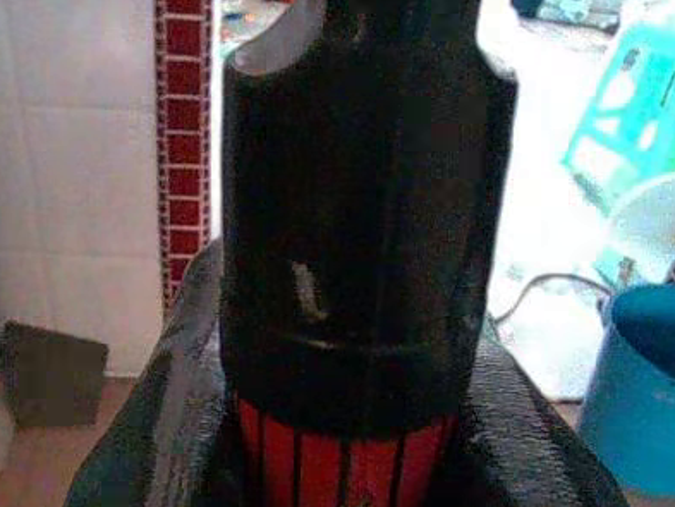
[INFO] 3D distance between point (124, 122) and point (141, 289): 27 centimeters
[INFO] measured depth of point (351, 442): 6 centimeters
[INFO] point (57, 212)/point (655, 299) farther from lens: Point (655, 299)
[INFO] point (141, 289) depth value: 104 centimeters
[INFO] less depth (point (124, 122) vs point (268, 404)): Point (268, 404)
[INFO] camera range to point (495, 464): 6 centimeters
